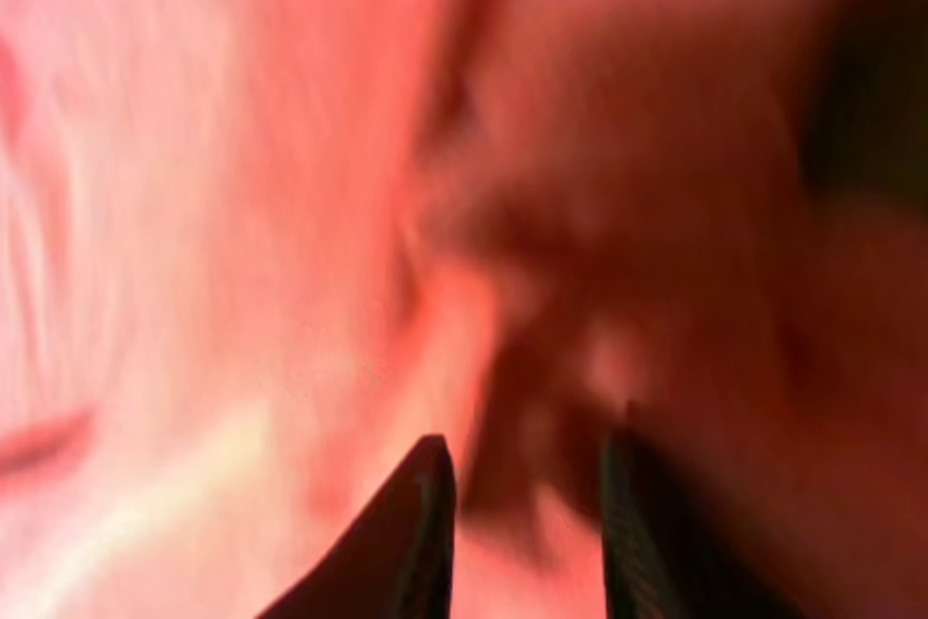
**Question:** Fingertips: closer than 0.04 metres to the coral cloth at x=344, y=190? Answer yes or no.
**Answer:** no

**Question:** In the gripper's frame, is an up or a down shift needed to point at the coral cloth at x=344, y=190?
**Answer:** up

